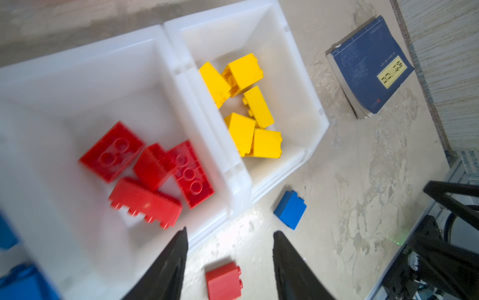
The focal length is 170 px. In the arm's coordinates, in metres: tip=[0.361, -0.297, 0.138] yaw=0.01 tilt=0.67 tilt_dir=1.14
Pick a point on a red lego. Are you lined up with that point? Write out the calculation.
Red lego: at (107, 158)
Where the gripper would land if it went straight down: (200, 205)
Gap right in the picture ≈ -0.089 m
Gap up in the picture ≈ 0.047 m
Picture right, in the arm's axes = (cos(yaw), sin(yaw)) = (cos(0.01), sin(0.01)) = (1.000, 0.010)
Picture up, in the arm's axes = (-sin(yaw), cos(yaw)) = (-0.010, 1.000)
Move = gap right * picture right + gap up * picture up = -0.089 * (1.000, 0.010) + 0.047 * (-0.010, 1.000) = (-0.089, 0.046) m
New position = tip + move = (0.361, -0.297) + (-0.089, 0.046) = (0.272, -0.251) m
Distance to move = sqrt((-0.089)^2 + 0.046^2) = 0.100 m
Lined up (within 0.02 m)? 0.100 >= 0.02, so no
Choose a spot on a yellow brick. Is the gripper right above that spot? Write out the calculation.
Yellow brick: at (242, 73)
Where the gripper would land if it went straight down: (200, 205)
Gap right in the picture ≈ 0.043 m
Gap up in the picture ≈ 0.144 m
Picture right, in the arm's axes = (cos(yaw), sin(yaw)) = (cos(0.01), sin(0.01)) = (1.000, 0.010)
Picture up, in the arm's axes = (-sin(yaw), cos(yaw)) = (-0.010, 1.000)
Move = gap right * picture right + gap up * picture up = 0.043 * (1.000, 0.010) + 0.144 * (-0.010, 1.000) = (0.042, 0.144) m
New position = tip + move = (0.361, -0.297) + (0.042, 0.144) = (0.403, -0.153) m
Distance to move = sqrt(0.042^2 + 0.144^2) = 0.150 m
Lined up (within 0.02 m)? 0.150 >= 0.02, so no
